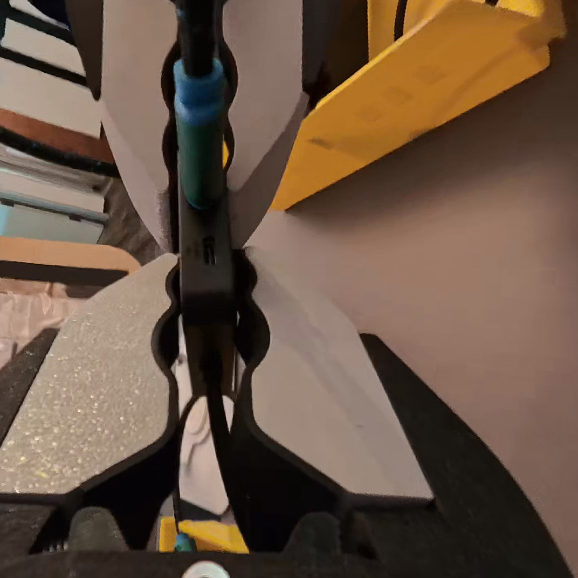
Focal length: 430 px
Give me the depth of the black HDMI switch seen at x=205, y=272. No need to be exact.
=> 10 centimetres
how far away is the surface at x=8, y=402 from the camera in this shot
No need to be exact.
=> 7 centimetres
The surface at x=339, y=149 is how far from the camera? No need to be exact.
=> 36 centimetres
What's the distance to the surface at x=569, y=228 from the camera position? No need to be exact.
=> 28 centimetres
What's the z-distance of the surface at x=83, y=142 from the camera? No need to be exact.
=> 281 centimetres
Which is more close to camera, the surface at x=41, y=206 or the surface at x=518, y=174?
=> the surface at x=518, y=174
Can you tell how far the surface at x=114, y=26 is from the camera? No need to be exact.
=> 13 centimetres
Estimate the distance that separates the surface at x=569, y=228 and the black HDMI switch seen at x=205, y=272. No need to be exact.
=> 25 centimetres
